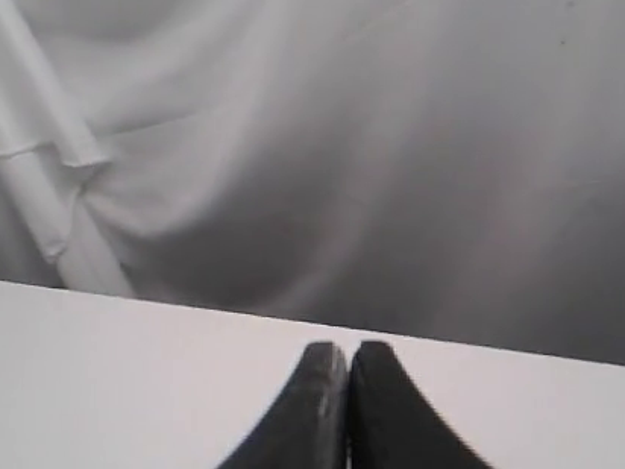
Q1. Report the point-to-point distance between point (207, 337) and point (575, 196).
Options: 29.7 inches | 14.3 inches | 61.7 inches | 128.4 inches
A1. 14.3 inches

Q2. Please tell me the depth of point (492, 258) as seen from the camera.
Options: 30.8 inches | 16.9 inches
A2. 30.8 inches

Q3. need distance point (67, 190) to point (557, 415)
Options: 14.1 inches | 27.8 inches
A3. 27.8 inches

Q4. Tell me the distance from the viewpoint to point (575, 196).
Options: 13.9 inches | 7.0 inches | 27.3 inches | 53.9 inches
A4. 27.3 inches

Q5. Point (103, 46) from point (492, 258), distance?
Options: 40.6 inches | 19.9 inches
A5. 19.9 inches

